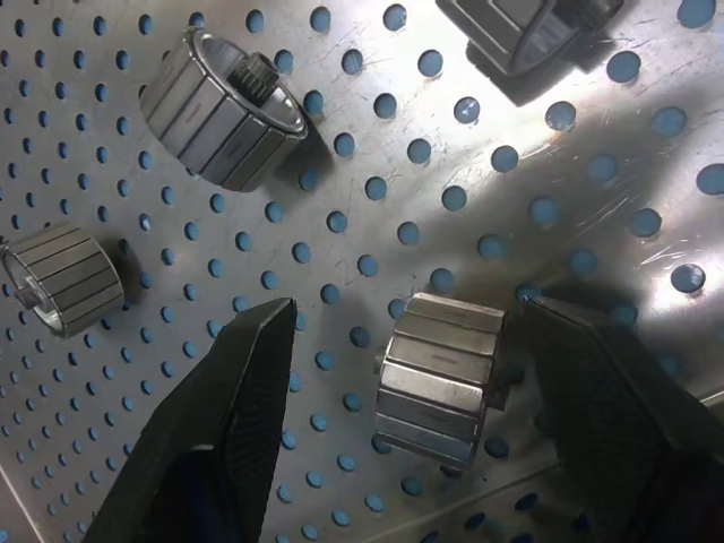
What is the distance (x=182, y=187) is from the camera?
14.6 centimetres

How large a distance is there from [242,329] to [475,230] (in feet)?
0.202

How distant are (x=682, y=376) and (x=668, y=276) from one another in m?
0.023

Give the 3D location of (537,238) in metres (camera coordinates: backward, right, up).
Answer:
(-0.106, 0.042, 0.009)

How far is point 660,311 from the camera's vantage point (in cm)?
9.7

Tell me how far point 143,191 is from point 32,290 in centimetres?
4.8

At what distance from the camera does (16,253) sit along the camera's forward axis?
0.459 ft

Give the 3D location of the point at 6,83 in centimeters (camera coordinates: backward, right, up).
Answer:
(-17.2, -14.1, 7.6)

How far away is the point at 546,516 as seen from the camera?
0.116 meters

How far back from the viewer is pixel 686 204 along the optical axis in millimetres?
93

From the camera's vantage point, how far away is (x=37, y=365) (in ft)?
0.659

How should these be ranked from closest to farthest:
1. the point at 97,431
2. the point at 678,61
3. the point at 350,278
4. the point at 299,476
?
1. the point at 678,61
2. the point at 350,278
3. the point at 299,476
4. the point at 97,431

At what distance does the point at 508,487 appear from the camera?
0.119 m

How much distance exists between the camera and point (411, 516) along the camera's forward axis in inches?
5.25

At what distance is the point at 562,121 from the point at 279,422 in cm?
9.1

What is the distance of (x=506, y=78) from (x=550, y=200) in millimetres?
30

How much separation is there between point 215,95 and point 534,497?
127mm

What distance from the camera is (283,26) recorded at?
0.399 feet

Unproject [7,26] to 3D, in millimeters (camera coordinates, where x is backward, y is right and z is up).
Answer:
(-166, -135, 95)

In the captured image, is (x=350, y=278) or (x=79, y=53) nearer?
(x=350, y=278)

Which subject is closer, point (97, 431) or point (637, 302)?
point (637, 302)

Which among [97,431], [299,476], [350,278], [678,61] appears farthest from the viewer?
[97,431]
